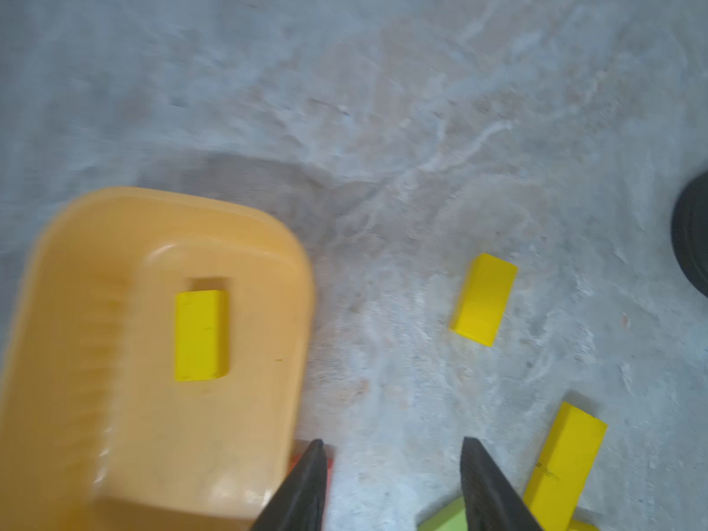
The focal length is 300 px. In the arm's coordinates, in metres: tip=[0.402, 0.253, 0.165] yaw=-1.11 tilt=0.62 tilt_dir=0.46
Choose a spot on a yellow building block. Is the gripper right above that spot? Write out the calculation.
Yellow building block: at (567, 458)
Spot straight below the gripper: (397, 375)
Error right in the picture: about 0.127 m
Error up in the picture: about -0.055 m
Picture right, in the arm's axes = (cos(yaw), sin(yaw)) = (cos(-1.11), sin(-1.11)) = (0.445, -0.896)
Picture up, in the arm's axes = (-sin(yaw), cos(yaw)) = (0.896, 0.445)
Move = error right * picture right + error up * picture up = 0.127 * (0.445, -0.896) + (-0.055) * (0.896, 0.445) = (0.007, -0.138) m
Target = tip + move = (0.402, 0.253) + (0.007, -0.138) = (0.409, 0.115) m
Distance to move = sqrt(0.007^2 + (-0.138)^2) = 0.138 m
Lined up (within 0.02 m)? 0.138 >= 0.02, so no
